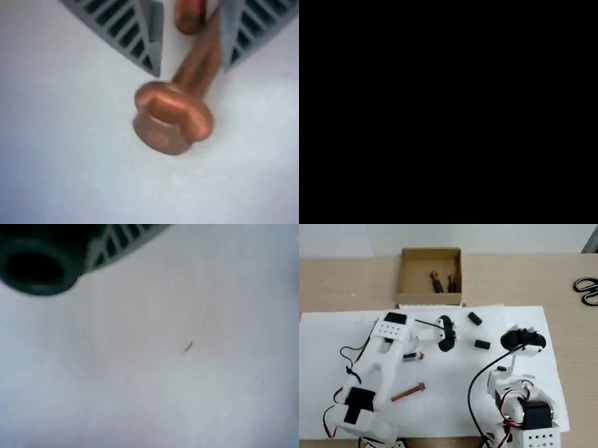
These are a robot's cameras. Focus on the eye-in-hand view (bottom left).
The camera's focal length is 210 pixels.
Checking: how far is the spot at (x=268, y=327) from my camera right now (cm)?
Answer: 20.0 centimetres
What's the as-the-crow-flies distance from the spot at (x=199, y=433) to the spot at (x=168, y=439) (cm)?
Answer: 3.1 centimetres
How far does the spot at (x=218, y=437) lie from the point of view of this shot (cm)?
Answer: 19.8 centimetres
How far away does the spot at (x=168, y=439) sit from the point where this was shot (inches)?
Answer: 8.1 inches
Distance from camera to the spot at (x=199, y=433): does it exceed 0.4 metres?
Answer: No
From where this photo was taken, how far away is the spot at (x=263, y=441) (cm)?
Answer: 19.0 centimetres
